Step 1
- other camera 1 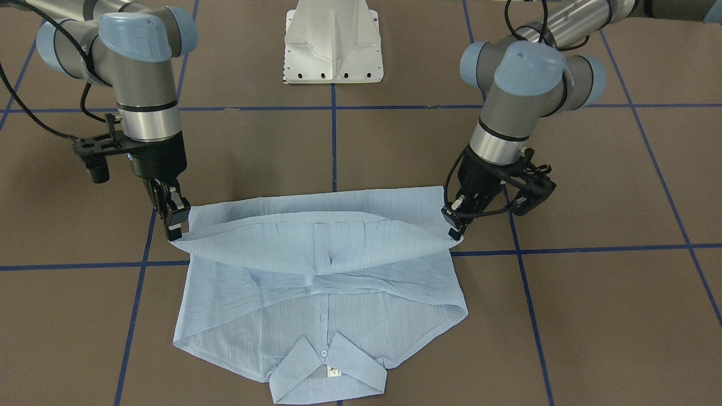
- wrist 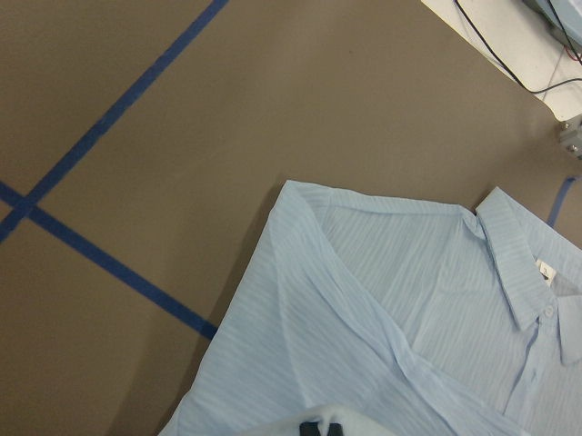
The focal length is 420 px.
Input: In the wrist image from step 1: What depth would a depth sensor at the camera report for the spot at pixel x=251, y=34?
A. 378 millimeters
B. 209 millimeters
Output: A
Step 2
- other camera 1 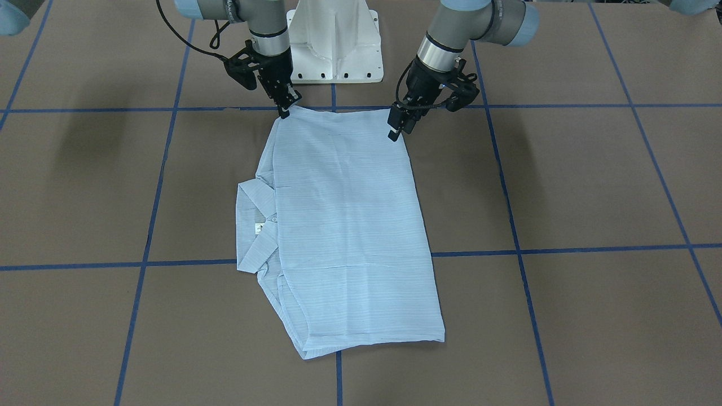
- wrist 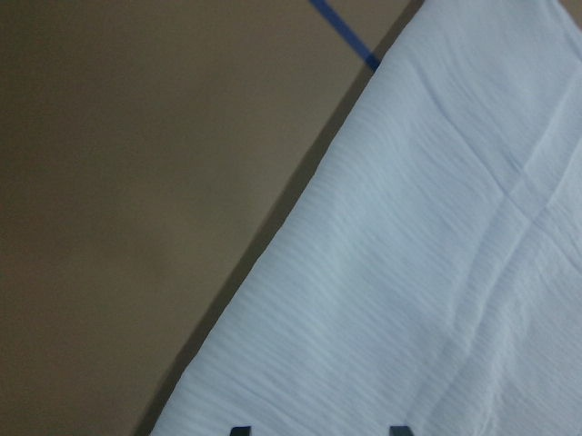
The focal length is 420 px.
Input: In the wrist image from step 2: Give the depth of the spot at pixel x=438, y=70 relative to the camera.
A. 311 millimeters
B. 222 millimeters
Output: A
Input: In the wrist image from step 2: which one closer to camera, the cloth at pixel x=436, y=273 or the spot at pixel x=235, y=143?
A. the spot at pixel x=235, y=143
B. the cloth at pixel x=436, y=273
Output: A
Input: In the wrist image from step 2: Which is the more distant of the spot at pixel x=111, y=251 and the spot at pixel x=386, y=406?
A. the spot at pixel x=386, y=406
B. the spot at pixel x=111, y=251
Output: A
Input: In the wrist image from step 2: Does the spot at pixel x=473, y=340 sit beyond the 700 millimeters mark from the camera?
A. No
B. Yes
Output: A
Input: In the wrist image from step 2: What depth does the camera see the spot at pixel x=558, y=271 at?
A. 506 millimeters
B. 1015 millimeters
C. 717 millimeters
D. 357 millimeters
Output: D
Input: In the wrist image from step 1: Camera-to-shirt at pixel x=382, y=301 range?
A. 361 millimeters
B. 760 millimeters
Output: A
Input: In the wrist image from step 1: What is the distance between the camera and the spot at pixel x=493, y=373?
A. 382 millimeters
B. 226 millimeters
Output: A
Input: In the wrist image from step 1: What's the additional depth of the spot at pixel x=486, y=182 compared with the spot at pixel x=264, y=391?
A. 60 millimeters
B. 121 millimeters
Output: B
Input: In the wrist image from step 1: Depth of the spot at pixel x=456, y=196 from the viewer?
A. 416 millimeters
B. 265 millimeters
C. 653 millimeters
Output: A
